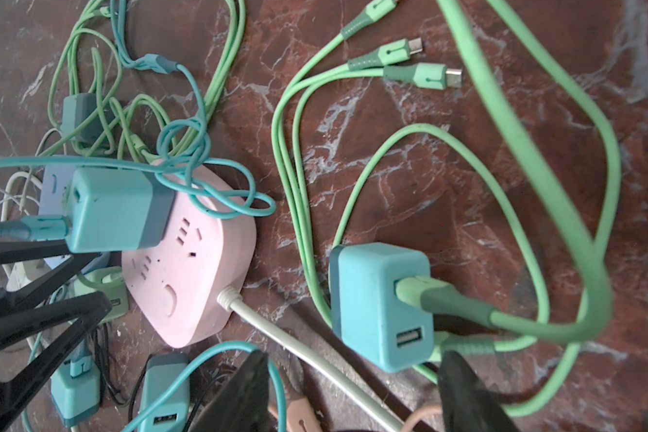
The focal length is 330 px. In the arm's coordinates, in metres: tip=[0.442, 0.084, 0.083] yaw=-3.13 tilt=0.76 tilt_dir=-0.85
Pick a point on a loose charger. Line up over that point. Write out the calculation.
Loose charger: at (375, 303)
Spot straight below the gripper: (389, 331)
Error right in the image ≈ -0.006 m
Error up in the image ≈ 0.008 m
Image right, in the arm's axes = (cos(yaw), sin(yaw)) = (cos(-3.13), sin(-3.13)) = (-1.000, -0.012)
Image up, in the arm's axes = (-sin(yaw), cos(yaw)) = (0.012, -1.000)
Move = error right × image right + error up × image up = -0.006 × (-1.000, -0.012) + 0.008 × (0.012, -1.000) = (0.006, -0.008) m
Goal = tip + move = (0.442, 0.084) + (0.006, -0.008) = (0.448, 0.076) m
Length of the move = √(0.006² + (-0.008)²) = 0.010 m
Lined up before moving (within 0.02 m)? 0.010 < 0.02, so yes
